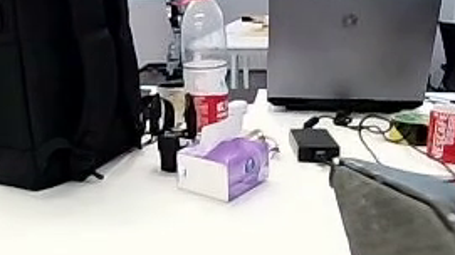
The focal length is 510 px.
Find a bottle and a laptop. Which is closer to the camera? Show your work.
Bottle: at (203, 42), depth ≈ 86.6 cm
Laptop: at (350, 51), depth ≈ 110.3 cm
Compare the depths: 86.6 < 110.3
Answer: bottle
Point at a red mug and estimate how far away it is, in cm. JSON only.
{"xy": [454, 123], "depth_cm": 87.7}
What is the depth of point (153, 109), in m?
0.96
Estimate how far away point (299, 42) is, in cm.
113.9
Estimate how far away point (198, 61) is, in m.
0.87
